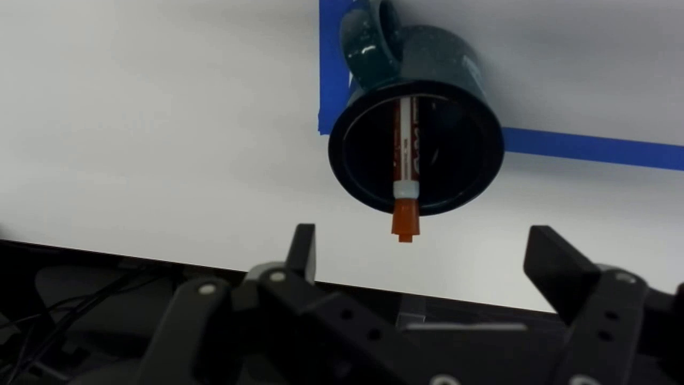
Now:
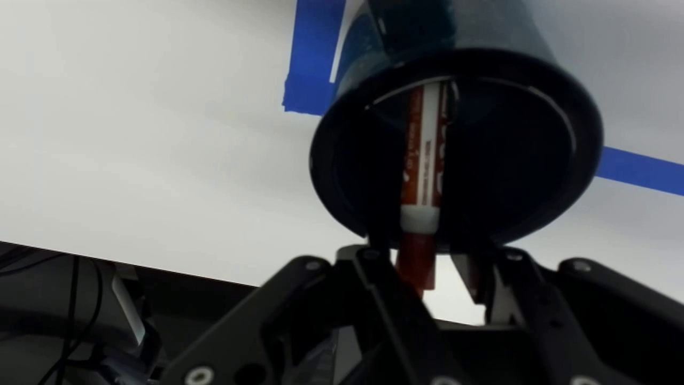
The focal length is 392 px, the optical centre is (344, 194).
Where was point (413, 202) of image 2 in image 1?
[399, 178]
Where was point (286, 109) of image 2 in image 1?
[321, 133]
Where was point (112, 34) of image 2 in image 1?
[208, 98]
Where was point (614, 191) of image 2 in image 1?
[577, 166]
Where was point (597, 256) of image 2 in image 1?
[588, 227]
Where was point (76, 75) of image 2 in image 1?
[185, 127]
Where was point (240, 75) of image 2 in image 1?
[288, 114]
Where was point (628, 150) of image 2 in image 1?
[577, 134]
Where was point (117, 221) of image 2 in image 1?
[211, 231]
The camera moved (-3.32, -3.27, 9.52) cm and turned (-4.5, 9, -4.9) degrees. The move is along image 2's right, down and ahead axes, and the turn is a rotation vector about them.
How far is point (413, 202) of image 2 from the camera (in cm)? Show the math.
Same point in image 1: (399, 178)
Lens distortion: small
Corrected for the turn = (399, 178) rotated by (4.5, -9, 4.9) degrees = (340, 149)
Disparity in x = 340 - 413 = -73 px
Pixels from centre = 340 - 344 = -4 px
Depth = (focal length · move right - pixels from centre · move ahead) / disparity = (392 · (-3.32) - (-4) · 9.52) / (-73) = (-1301.44 - (-38.08)) / (-73) = -1263.36 / (-73) = 17.3 cm
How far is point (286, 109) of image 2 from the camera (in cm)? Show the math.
Same point in image 1: (321, 133)
Lens distortion: small
Corrected for the turn = (321, 133) rotated by (4.5, -9, 4.9) degrees = (264, 95)
Disparity in x = 264 - 286 = -22 px
Pixels from centre = 264 - 344 = -80 px
Depth = (focal length · move right - pixels from centre · move ahead) / disparity = (392 · (-3.32) - (-80) · 9.52) / (-22) = (-1301.44 - (-761.6)) / (-22) = -539.84 / (-22) = 24.5 cm
